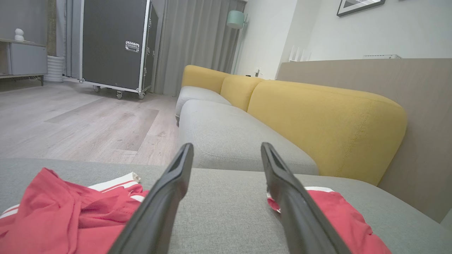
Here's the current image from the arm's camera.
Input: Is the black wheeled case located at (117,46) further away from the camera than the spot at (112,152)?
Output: yes
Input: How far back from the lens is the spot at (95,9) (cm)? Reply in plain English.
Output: Looking through the camera, the spot at (95,9) is about 185.4 cm away.
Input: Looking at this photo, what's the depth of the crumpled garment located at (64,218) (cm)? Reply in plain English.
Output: From the viewpoint of this photo, the crumpled garment located at (64,218) is 15.0 cm away.
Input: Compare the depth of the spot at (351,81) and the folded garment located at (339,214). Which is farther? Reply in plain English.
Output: Looking at the spot at (351,81) and the folded garment located at (339,214), the one further back is the spot at (351,81).
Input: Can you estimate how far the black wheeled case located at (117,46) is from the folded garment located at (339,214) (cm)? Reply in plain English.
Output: In the real scene, the folded garment located at (339,214) and the black wheeled case located at (117,46) are separated by 260.5 cm, point to point.
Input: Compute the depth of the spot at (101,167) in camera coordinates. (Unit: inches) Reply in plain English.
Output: From where the picture was taken, the spot at (101,167) is about 13.2 in away.
